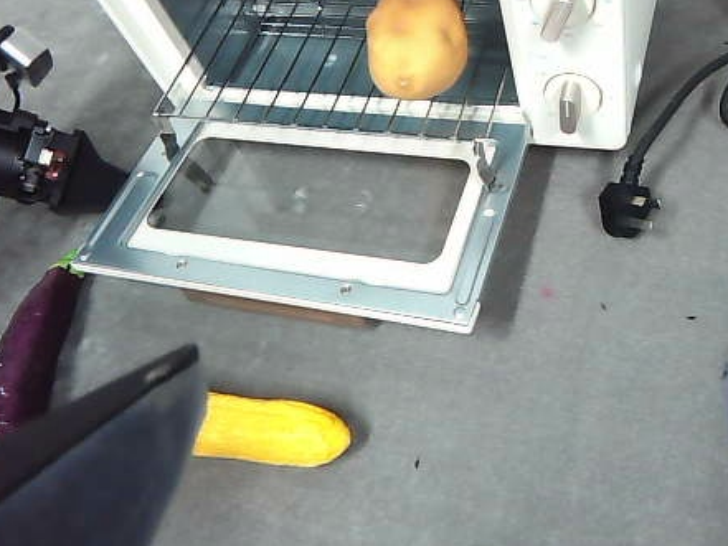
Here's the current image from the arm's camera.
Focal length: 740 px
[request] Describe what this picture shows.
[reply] A small white oven with its door open sits on a grey surface, with a tan potato-like item on its rack, a long yellow item and a purple eggplant in front, and a black plug to the right.
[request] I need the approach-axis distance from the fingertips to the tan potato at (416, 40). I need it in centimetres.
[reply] around 33.9cm
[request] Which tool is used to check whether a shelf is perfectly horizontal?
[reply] A spirit level.
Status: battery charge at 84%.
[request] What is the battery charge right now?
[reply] The battery charge is 84%.
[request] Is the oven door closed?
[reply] No, the oven door is open.
